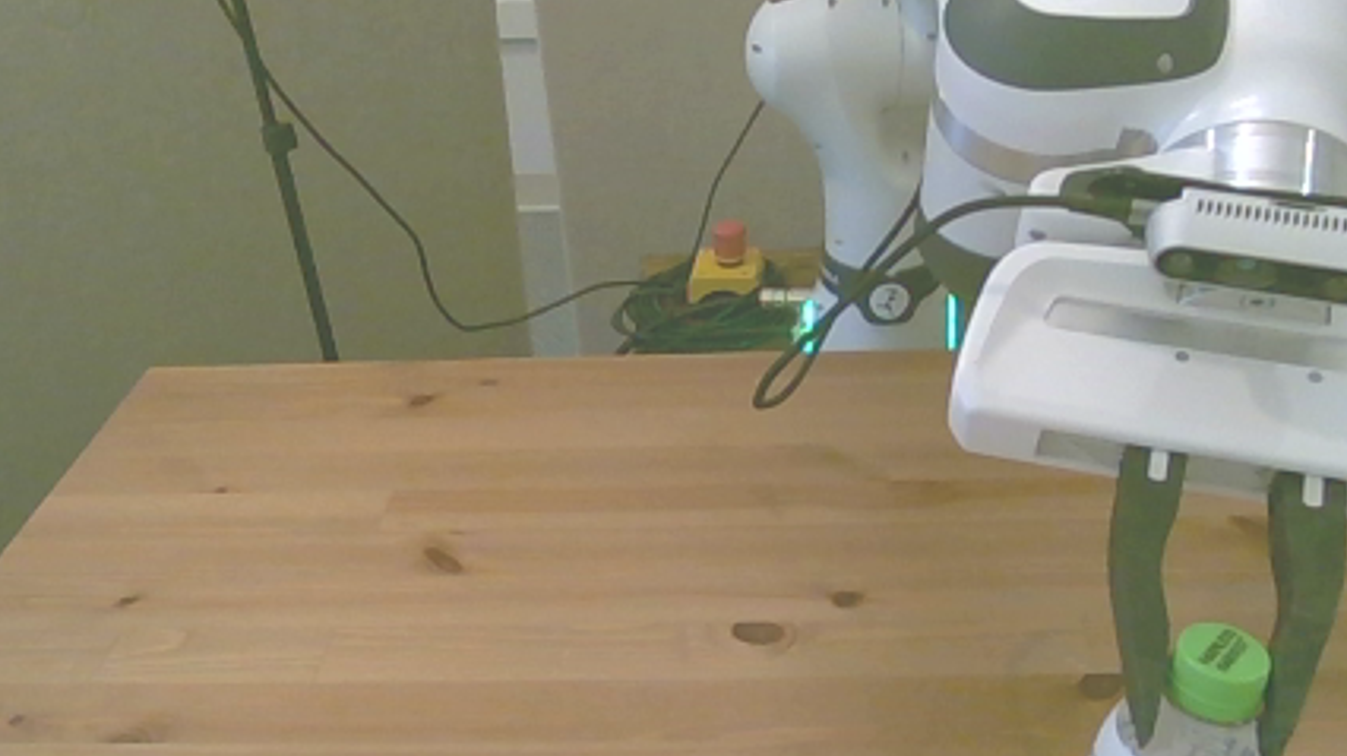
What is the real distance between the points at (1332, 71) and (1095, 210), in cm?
10.6
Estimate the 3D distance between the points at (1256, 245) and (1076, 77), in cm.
9.3
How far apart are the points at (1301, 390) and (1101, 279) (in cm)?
7.8
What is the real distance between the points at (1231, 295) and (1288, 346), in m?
0.03
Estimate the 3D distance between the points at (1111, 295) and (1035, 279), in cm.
2.8
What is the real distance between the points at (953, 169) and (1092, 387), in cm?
14.3
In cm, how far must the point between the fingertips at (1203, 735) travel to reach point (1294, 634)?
4.3
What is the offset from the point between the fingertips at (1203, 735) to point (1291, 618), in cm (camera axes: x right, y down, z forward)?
2.9, -3.7, 0.3
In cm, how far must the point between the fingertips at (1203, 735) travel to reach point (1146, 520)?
7.2
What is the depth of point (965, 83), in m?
0.49
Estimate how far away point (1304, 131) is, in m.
0.44
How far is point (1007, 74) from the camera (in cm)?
47.5
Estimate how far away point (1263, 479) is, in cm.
43.9
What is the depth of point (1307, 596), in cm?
39.4
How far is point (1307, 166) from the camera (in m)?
0.43
